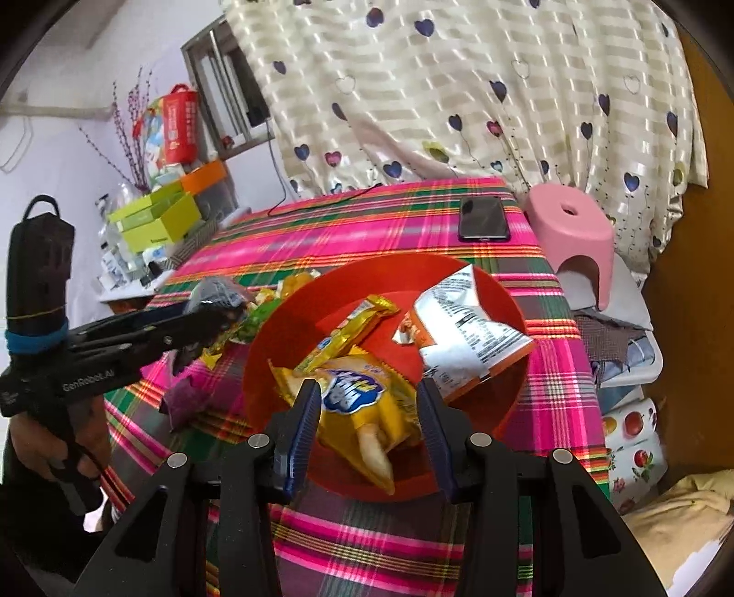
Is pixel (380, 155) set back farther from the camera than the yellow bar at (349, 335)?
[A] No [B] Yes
[B] Yes
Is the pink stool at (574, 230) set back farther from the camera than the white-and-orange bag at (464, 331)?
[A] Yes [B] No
[A] Yes
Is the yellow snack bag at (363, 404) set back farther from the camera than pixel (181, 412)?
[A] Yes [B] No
[B] No
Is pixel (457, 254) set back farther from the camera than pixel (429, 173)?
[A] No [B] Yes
[A] No
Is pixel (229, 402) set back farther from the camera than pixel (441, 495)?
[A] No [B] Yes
[B] Yes
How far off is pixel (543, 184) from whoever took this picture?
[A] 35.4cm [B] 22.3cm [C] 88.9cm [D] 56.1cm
[D] 56.1cm
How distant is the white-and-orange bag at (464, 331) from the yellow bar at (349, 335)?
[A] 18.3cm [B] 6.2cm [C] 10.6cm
[C] 10.6cm
